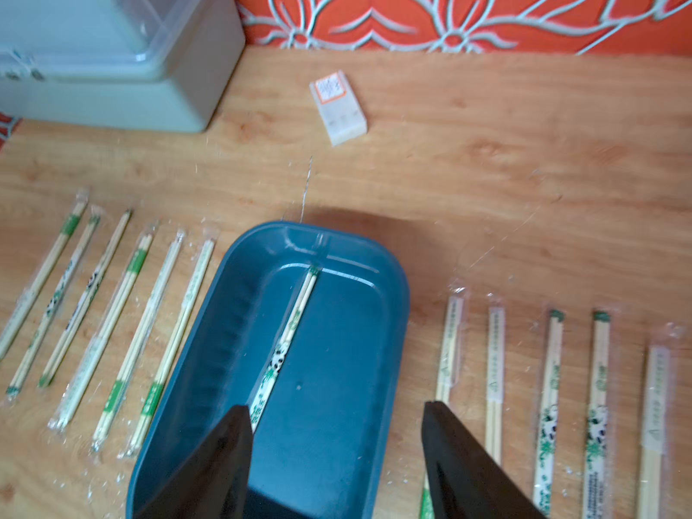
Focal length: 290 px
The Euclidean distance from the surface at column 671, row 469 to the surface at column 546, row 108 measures 33.0 centimeters.
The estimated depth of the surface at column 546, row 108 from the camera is 34.4 centimeters.
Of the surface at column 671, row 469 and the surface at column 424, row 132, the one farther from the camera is the surface at column 424, row 132.
